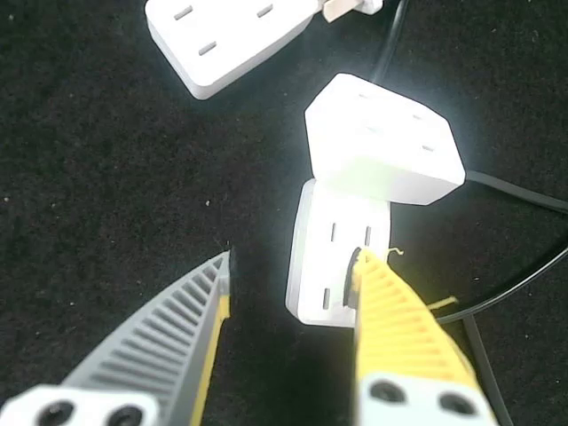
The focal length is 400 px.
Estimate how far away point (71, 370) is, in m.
0.138
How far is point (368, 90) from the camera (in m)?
0.123
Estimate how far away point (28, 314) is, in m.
0.136
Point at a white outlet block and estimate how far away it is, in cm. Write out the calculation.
Position in the image: (335, 222)
Opposite edges: (326, 325), (348, 194)
Size in pixels = √((348 − 326)² + (325 − 194)²) = 133 px
Physical size ≈ 4.4 cm
Distance = focal length × physical size ÷ size in pixels = 400 × 4.4 ÷ 133 = 13.2 cm
